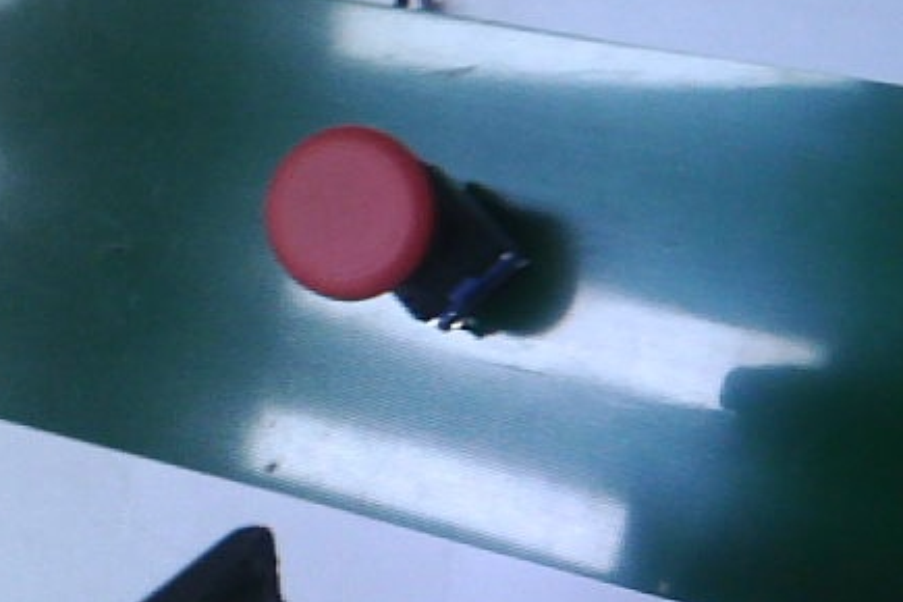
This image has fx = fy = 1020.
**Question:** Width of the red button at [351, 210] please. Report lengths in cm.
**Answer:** 3.6

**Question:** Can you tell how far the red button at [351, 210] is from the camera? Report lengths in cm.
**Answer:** 21.7

